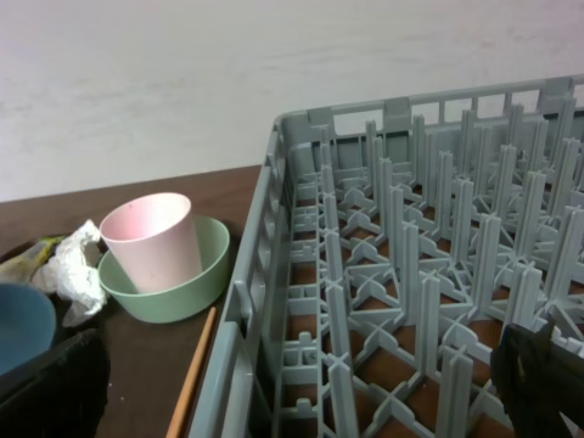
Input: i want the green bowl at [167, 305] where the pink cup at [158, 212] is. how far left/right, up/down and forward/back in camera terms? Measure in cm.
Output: 1.9 centimeters to the left, 7.6 centimeters up, 3.6 centimeters forward
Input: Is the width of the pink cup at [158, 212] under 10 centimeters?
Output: Yes
